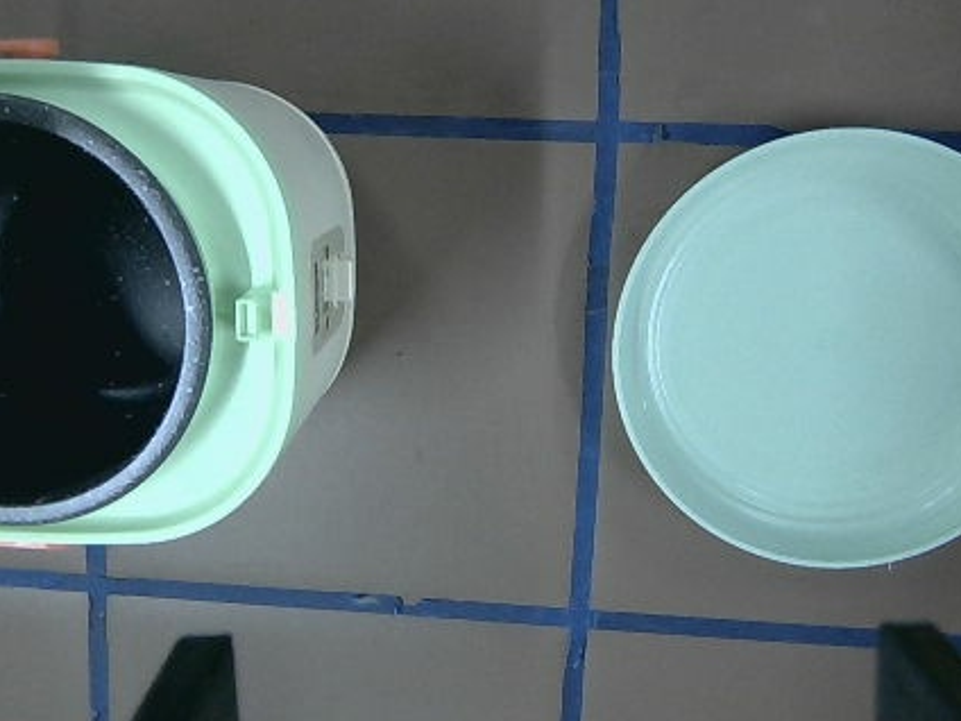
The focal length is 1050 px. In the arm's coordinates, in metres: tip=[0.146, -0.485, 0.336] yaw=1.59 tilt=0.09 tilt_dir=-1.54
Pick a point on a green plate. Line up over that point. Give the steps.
Green plate: pixel (846, 327)
Going straight down, the gripper lands at: (566, 325)
Error right in the picture ≈ 0.128 m
Error up in the picture ≈ 0.001 m
Picture right, in the arm's axes = (cos(yaw), sin(yaw)) = (cos(1.59), sin(1.59)) = (-0.019, 1.000)
Picture up, in the arm's axes = (-sin(yaw), cos(yaw)) = (-1.000, -0.019)
Move = error right × picture right + error up × picture up = 0.128 × (-0.019, 1.000) + 0.001 × (-1.000, -0.019) = (-0.003, 0.128) m
Goal = tip + move = (0.146, -0.485) + (-0.003, 0.128) = (0.143, -0.357) m
Length of the move = √((-0.003)² + 0.128²) = 0.128 m
Lined up before the move (within 0.02 m)? 0.128 ≥ 0.02, so no
